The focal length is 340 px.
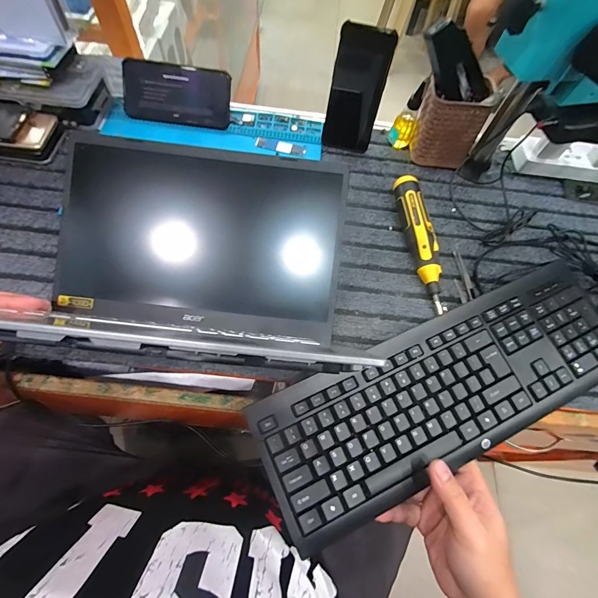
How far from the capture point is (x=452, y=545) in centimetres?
30.4

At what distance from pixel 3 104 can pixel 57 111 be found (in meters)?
0.069

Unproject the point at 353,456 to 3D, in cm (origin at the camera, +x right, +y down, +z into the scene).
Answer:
(5.5, 15.9, 33.9)

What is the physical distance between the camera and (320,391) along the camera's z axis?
14.12 inches

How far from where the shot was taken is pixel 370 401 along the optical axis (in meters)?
0.358

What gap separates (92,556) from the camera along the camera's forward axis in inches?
11.15

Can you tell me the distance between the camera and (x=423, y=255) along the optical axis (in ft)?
1.445

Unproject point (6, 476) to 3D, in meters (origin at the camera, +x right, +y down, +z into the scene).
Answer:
(-0.405, 0.246, 0.468)

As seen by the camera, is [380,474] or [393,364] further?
[393,364]

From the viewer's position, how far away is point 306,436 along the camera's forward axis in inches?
13.47

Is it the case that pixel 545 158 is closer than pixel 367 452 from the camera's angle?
No

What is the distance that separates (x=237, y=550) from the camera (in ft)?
1.069

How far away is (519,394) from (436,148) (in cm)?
36.2

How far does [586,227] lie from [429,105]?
300 millimetres

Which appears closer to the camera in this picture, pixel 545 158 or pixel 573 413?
pixel 573 413

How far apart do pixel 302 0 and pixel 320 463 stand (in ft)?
9.226

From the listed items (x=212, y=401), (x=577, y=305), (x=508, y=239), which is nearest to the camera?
(x=212, y=401)

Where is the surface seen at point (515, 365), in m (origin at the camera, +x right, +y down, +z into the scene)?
(0.246, 0.076, 0.384)

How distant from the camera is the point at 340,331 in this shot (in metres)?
0.413

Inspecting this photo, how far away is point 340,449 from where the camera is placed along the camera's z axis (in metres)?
0.341

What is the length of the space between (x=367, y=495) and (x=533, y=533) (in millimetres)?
1392

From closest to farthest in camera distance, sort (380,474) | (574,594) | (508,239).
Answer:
(380,474) → (508,239) → (574,594)

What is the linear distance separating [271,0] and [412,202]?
95.37 inches
